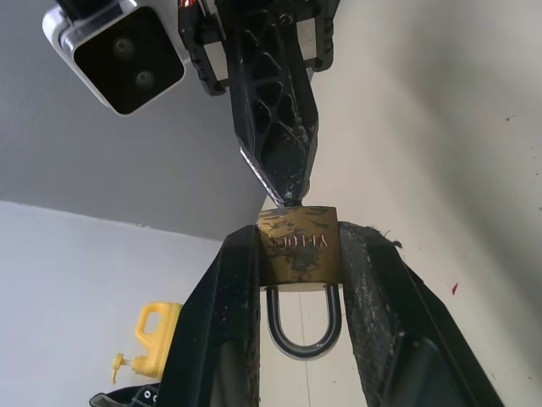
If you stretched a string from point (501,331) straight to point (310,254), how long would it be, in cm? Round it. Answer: 13 centimetres
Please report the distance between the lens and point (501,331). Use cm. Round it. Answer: 16 centimetres
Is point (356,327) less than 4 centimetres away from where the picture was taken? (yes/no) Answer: no
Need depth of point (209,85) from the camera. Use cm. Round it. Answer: 15 centimetres
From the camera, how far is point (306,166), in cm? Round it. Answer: 11 centimetres
